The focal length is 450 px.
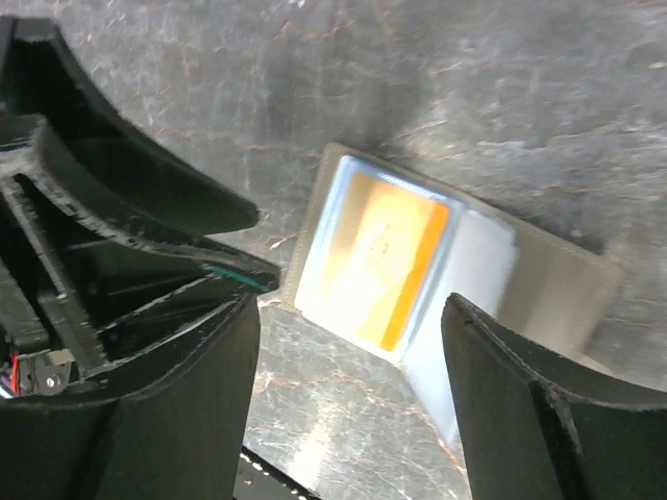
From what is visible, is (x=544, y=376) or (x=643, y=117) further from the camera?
(x=643, y=117)

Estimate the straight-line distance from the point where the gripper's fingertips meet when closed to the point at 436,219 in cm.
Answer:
8.9

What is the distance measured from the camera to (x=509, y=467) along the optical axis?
0.276ft

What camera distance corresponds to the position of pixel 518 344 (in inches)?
3.80

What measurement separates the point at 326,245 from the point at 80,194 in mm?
138

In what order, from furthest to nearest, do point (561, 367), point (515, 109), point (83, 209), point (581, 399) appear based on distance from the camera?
point (515, 109) > point (83, 209) > point (561, 367) > point (581, 399)

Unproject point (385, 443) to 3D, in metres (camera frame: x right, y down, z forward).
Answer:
(0.031, 0.117, 0.269)

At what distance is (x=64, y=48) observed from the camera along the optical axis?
0.546ft

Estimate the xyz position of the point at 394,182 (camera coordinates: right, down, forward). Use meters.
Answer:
(0.031, -0.034, 0.225)

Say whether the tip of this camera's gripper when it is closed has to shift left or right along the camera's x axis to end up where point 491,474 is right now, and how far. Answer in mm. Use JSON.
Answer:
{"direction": "right", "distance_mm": 29}

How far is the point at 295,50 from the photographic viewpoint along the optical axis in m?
0.254

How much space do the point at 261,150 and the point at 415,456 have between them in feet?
0.670

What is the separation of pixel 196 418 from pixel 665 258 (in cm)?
19.9

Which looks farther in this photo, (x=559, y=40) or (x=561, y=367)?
(x=559, y=40)

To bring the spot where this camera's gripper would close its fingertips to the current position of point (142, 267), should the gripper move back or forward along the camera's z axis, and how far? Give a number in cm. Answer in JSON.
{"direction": "forward", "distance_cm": 2.3}

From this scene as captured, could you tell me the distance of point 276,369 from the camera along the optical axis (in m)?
0.298

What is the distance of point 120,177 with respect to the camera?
199mm

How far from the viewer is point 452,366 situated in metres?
0.132

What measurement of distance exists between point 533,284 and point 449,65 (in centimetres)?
11.3

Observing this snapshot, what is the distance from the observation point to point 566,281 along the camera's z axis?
205 millimetres

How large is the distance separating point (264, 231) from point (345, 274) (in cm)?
6.6

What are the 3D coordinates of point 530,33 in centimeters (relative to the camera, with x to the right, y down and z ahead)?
(8.9, -9.8, 19.8)

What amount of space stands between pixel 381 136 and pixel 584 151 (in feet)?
0.321

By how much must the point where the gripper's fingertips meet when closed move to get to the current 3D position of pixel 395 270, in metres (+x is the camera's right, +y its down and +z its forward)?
(0.027, -0.007, 0.084)

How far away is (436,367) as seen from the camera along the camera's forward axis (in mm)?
228

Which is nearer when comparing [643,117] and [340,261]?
[643,117]

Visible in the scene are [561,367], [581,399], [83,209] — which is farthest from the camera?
[83,209]
